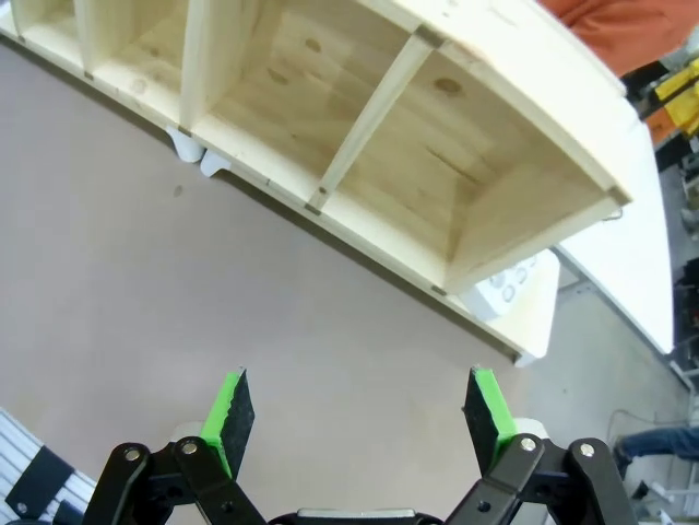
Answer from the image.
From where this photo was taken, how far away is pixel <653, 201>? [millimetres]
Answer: Maybe 1071 millimetres.
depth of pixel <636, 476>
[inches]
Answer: That's 72.9 inches.
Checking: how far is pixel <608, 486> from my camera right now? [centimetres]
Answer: Looks like 7.0 centimetres.
